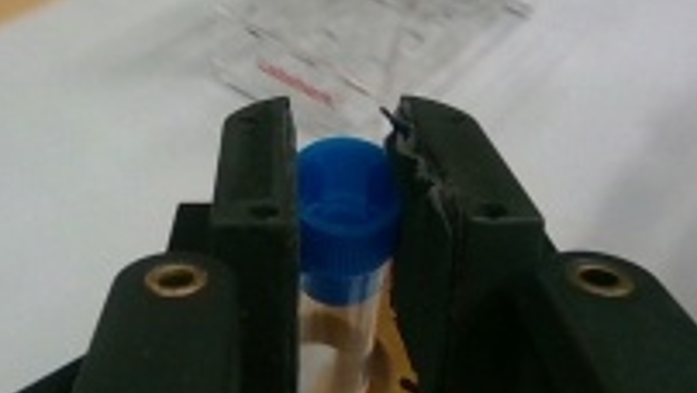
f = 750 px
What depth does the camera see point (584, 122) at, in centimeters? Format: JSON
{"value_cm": 33.1}

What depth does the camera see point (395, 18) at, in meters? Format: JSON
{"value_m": 0.249}

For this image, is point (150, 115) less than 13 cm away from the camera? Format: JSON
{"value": false}

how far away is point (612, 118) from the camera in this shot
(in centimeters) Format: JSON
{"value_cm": 33.5}

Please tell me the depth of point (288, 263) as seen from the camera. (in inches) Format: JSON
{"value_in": 2.9}

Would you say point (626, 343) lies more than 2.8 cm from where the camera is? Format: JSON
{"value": true}

